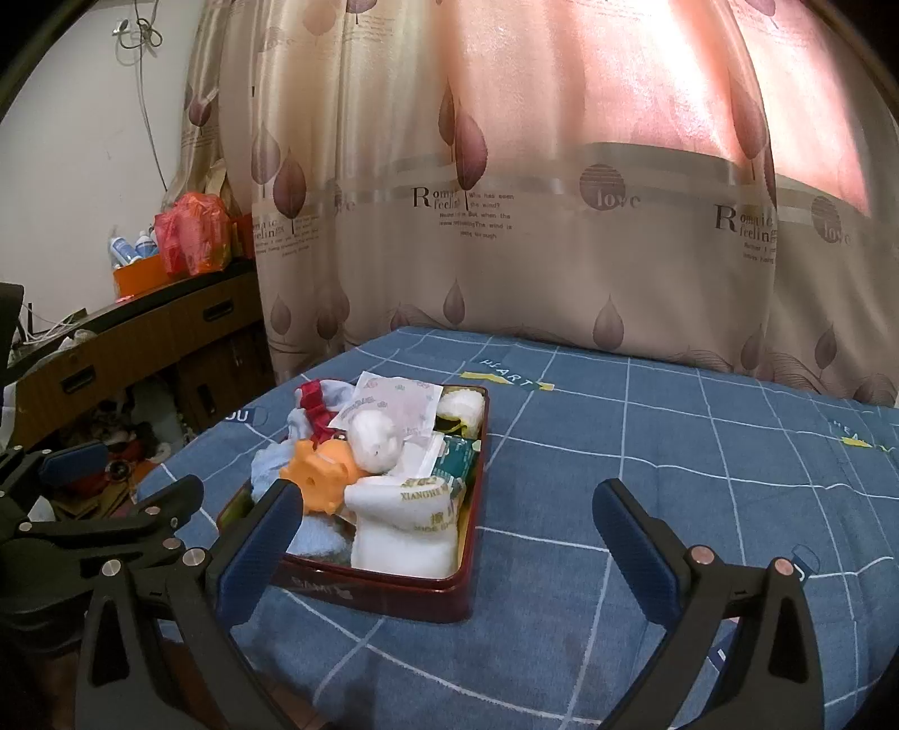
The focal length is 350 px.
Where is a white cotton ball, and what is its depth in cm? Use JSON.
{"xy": [372, 437], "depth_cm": 23.0}
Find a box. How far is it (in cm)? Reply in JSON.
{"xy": [420, 599], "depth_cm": 16.3}
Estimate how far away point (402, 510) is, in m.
0.19
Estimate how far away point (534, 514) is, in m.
0.26
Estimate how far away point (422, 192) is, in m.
0.59
